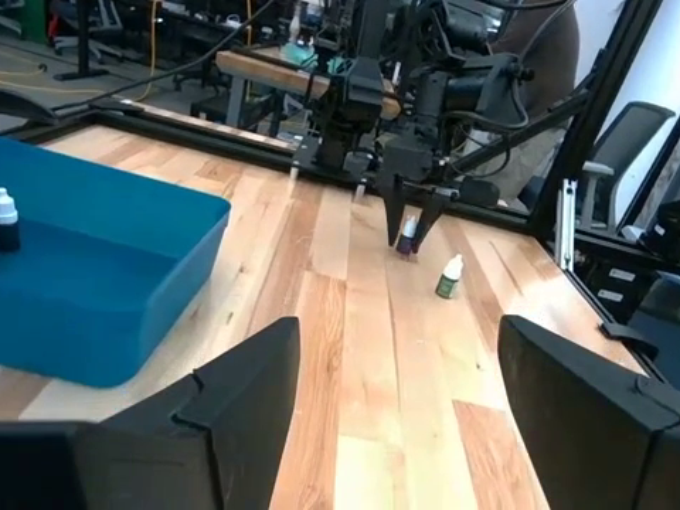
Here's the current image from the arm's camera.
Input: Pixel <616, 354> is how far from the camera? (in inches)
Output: 18.6 inches.
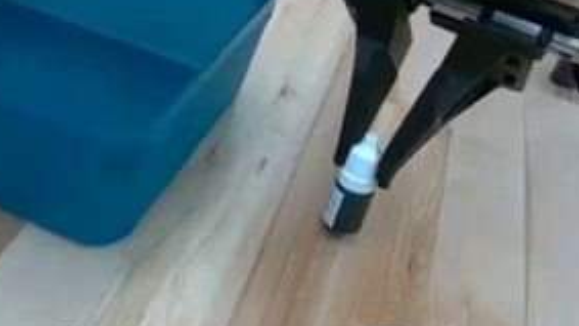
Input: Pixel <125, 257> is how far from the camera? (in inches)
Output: 10.9 inches.
